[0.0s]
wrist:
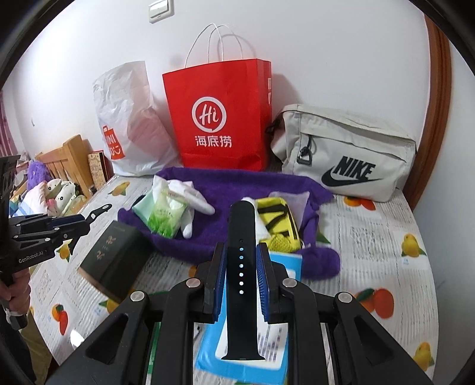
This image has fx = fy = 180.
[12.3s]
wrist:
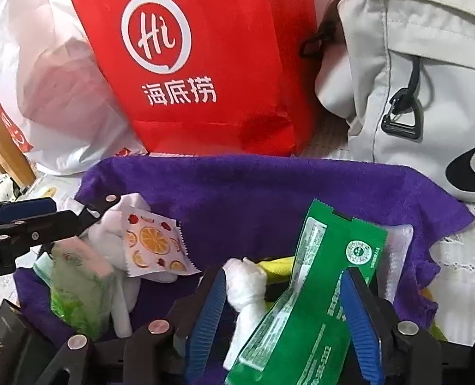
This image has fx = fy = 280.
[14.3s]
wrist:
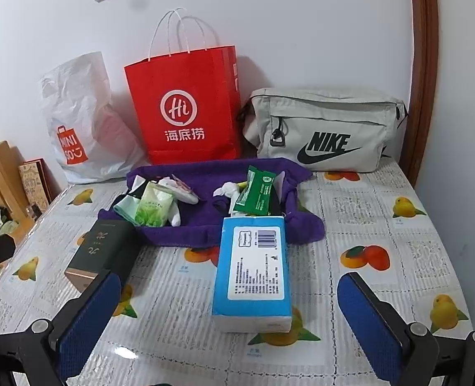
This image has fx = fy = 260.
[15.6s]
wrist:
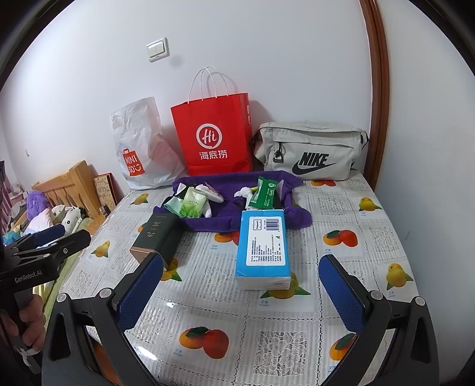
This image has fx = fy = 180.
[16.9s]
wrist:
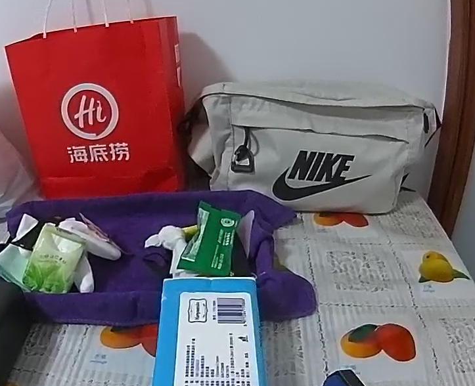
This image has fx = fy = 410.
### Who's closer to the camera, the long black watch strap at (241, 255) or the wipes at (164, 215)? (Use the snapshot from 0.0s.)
the long black watch strap

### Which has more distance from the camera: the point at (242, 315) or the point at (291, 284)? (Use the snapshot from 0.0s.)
the point at (242, 315)

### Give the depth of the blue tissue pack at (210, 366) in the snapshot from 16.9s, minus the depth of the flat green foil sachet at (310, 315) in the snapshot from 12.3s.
5.9 in

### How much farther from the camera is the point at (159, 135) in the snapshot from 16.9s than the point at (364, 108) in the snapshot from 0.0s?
8.1 in

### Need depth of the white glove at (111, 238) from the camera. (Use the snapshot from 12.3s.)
8.3 in

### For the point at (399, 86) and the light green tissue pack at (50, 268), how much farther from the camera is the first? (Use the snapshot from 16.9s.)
10.6 in

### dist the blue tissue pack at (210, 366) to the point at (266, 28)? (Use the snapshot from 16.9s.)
20.6 in

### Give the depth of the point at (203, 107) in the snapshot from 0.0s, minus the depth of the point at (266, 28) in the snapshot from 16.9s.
-10.4 in

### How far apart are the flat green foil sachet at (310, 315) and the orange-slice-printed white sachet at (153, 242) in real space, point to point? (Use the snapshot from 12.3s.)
5.5 in

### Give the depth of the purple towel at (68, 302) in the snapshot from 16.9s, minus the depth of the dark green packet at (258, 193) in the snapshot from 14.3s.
-2.6 in

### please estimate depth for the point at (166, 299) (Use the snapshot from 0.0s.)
2.8 in

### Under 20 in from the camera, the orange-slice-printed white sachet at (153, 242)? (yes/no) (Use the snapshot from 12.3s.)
yes

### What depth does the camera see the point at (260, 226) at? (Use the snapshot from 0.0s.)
10.5 in

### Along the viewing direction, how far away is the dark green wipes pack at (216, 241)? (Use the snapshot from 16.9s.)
18.0 in

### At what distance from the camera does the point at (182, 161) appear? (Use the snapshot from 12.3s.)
11.1 in

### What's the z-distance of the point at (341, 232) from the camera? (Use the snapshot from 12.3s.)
6.6 in

